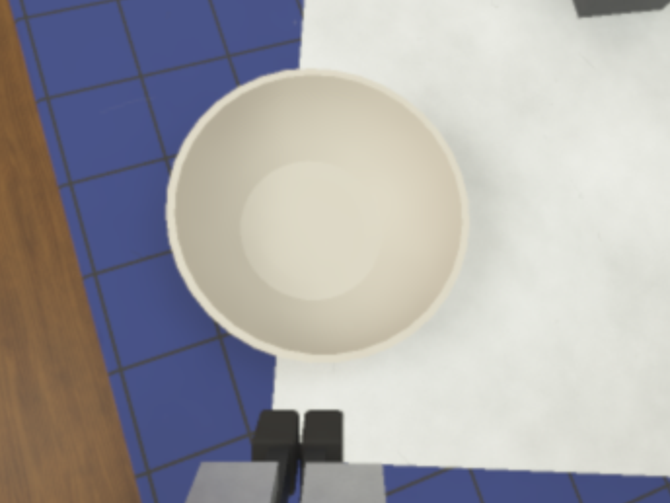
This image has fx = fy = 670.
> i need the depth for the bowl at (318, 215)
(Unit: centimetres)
29.9
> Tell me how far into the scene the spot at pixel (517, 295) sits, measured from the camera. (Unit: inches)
12.2
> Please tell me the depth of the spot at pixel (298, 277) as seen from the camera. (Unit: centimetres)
29.2
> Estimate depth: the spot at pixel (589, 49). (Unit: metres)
0.344
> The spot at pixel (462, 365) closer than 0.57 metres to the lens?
yes
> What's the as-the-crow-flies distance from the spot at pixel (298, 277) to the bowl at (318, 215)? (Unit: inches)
1.2
